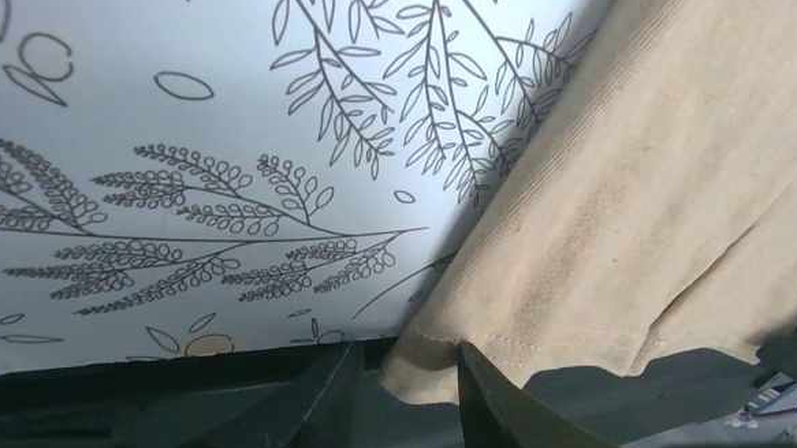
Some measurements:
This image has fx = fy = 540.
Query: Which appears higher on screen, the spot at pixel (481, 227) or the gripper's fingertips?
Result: the spot at pixel (481, 227)
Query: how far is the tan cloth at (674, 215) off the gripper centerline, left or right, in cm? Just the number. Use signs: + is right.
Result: 7.6
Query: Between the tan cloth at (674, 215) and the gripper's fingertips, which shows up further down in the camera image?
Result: the gripper's fingertips
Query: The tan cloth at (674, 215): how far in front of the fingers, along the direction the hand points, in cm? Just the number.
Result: 3.1
